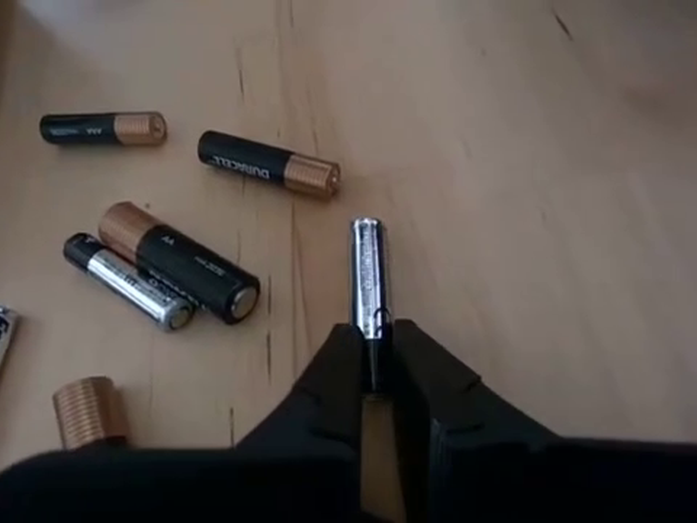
Depth reading at the thin silver battery near (368,276) (m)?
=> Roughly 0.111 meters.
Which one is more in the foreground, the point at (349,369) or the point at (616,86)?
=> The point at (349,369) is the nearer one.
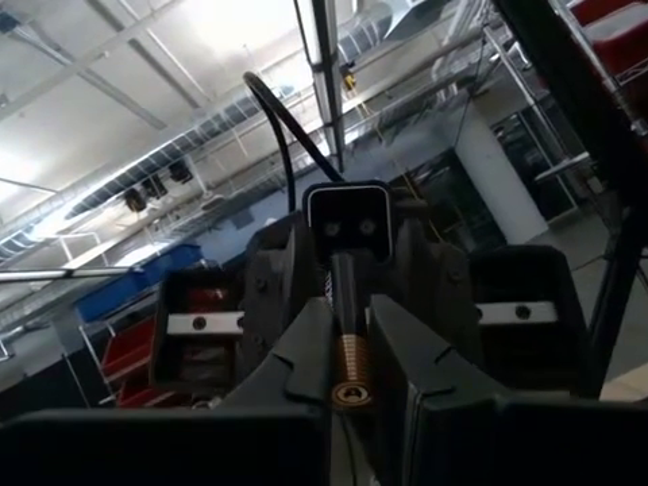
Depth reading at the point at (513,192) (m)?
=> Roughly 4.653 meters.
Which one is more in the foreground, the single battery near (348,365) or the point at (84,29)?
=> The single battery near (348,365) is the nearer one.
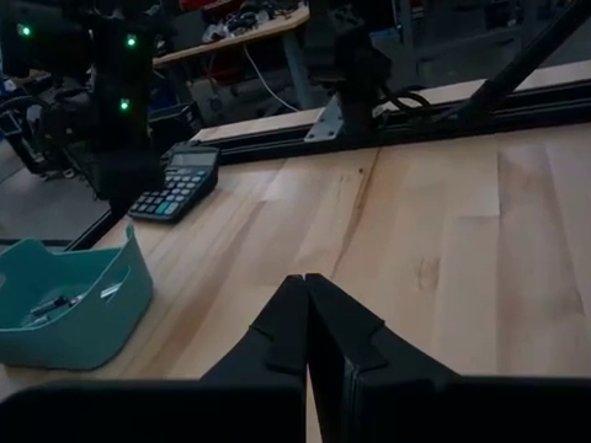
Depth reading at the black calculator near (176,188) (m)?
=> Roughly 0.591 meters.
Which one is more in the foreground, the point at (541,160) or the point at (254,59)?
=> The point at (541,160) is the nearer one.
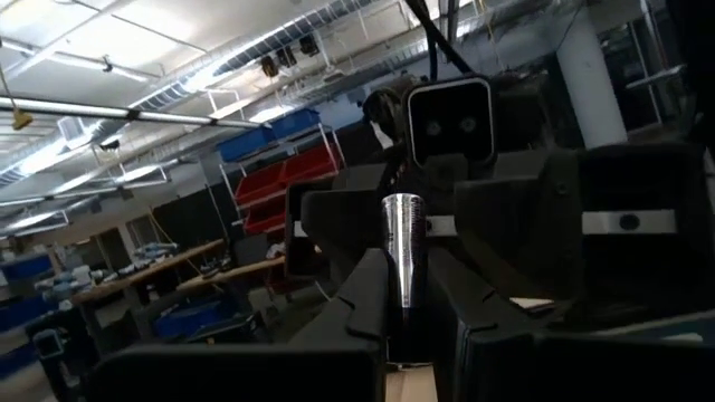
Depth reading at the silvery battery near (399,257) (m)?
=> Roughly 0.096 meters.
